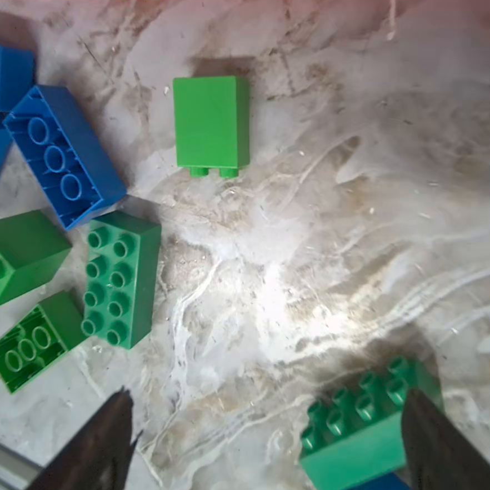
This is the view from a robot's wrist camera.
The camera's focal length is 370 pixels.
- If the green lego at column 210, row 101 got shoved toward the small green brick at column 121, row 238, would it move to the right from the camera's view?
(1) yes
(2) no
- (2)
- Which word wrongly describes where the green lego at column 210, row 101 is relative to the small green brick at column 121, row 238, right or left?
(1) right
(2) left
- (2)
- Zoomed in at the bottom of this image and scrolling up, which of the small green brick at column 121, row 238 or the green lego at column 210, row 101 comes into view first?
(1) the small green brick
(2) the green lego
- (1)
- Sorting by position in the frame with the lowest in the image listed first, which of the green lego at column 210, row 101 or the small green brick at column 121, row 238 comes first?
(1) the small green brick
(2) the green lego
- (1)
